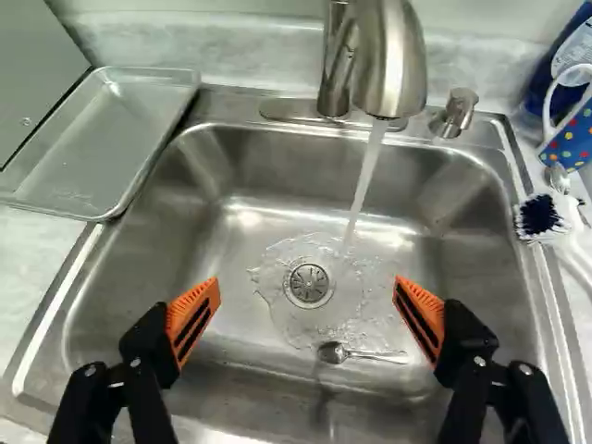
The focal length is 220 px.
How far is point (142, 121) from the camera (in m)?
0.389
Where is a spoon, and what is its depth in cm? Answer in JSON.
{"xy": [331, 351], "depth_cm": 41.6}
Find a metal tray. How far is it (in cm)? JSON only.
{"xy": [85, 162], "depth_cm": 35.2}
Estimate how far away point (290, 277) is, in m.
0.480
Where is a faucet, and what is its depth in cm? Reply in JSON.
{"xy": [375, 46], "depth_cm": 14.2}
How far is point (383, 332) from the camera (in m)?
0.425
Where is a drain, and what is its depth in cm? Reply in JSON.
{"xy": [309, 277], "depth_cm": 47.9}
